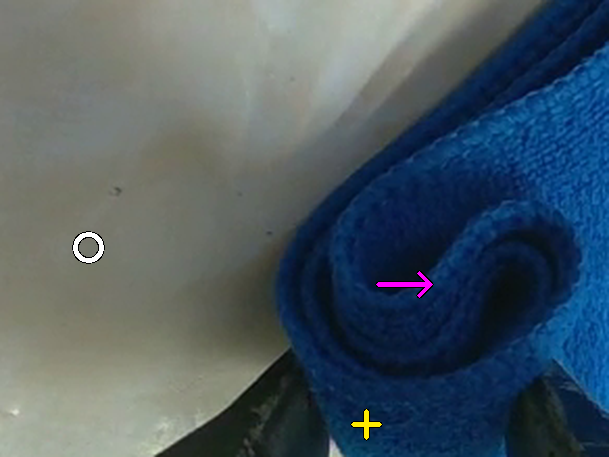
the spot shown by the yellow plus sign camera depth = 13.1cm
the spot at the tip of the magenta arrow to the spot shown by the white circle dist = 4.5cm
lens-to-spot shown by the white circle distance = 11.4cm
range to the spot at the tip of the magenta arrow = 12.4cm
